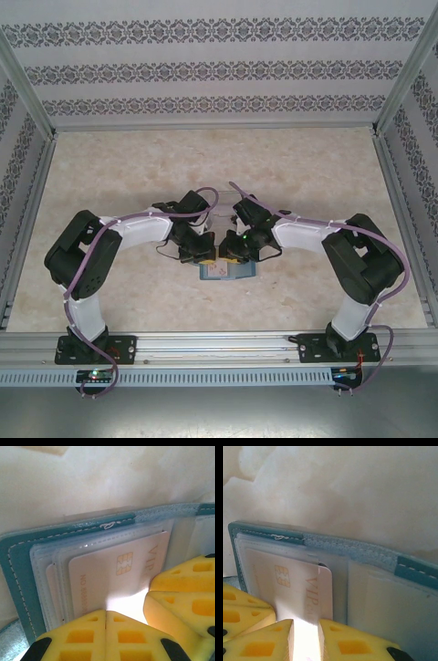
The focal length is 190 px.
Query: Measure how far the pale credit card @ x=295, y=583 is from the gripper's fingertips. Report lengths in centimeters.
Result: 2.3
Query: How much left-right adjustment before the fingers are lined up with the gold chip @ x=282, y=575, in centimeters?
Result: 1.2 to the left
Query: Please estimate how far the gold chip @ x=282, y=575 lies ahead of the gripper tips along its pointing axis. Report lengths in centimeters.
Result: 1.4
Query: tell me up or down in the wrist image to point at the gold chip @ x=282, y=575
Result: up
